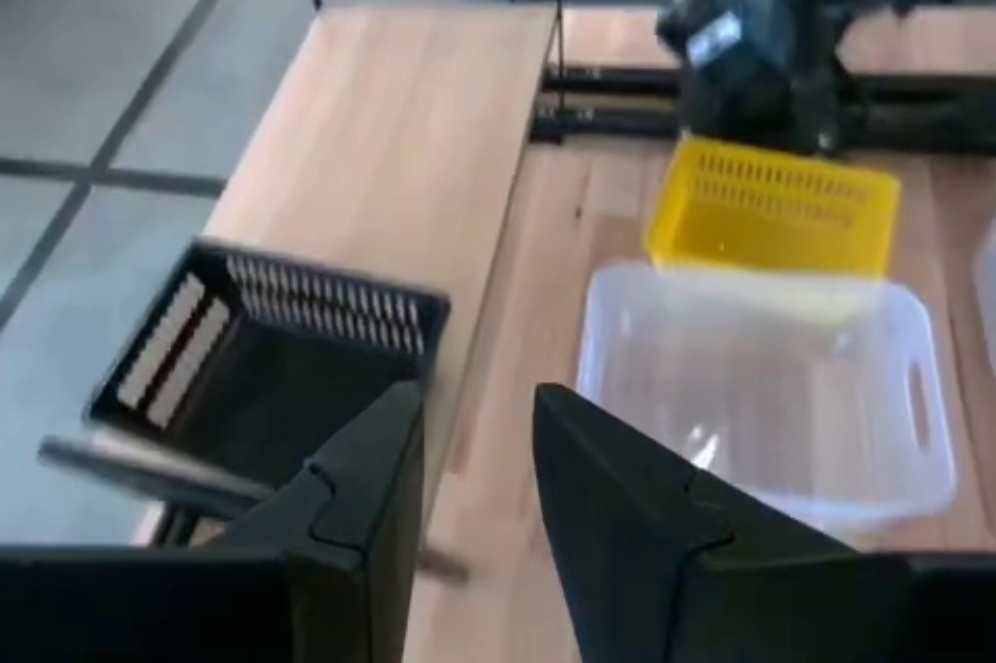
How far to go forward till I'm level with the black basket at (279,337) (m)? 0.258 m
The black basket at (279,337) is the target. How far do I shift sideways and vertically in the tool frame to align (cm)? 9.6 cm left and 9.7 cm down
